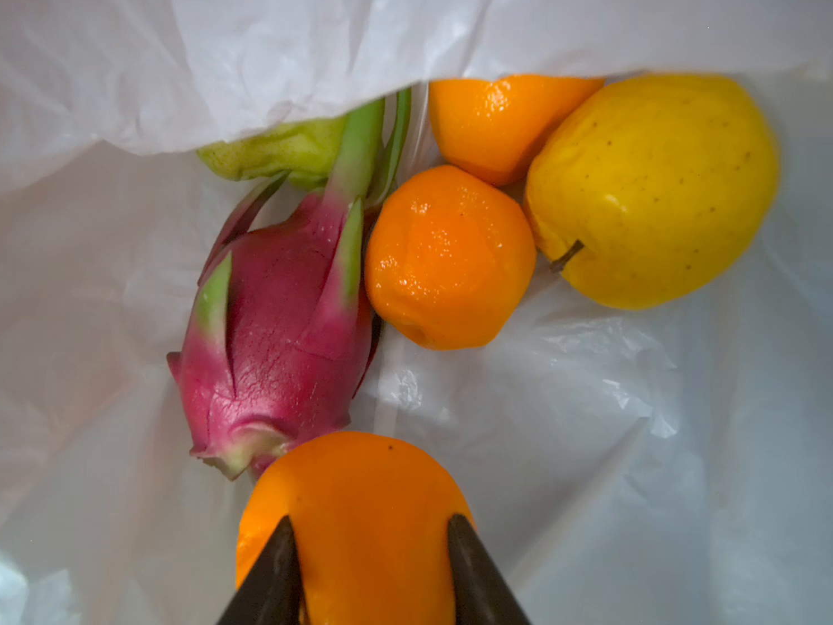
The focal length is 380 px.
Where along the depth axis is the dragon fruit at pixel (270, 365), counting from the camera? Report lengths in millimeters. 144
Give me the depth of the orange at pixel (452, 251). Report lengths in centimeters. 14.7
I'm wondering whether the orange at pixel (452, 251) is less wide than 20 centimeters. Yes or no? Yes
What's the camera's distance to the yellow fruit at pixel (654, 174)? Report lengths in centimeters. 10.8
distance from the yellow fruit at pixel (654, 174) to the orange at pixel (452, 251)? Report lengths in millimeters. 65
